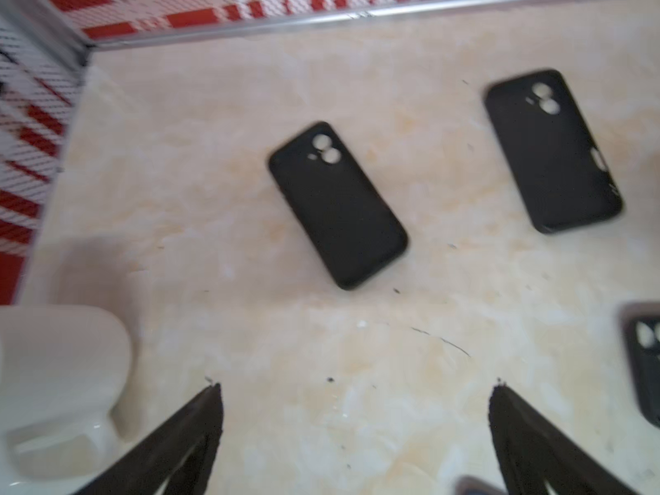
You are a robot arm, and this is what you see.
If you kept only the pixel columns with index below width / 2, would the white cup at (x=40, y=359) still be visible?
Yes.
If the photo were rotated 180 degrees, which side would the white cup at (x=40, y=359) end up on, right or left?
Right.
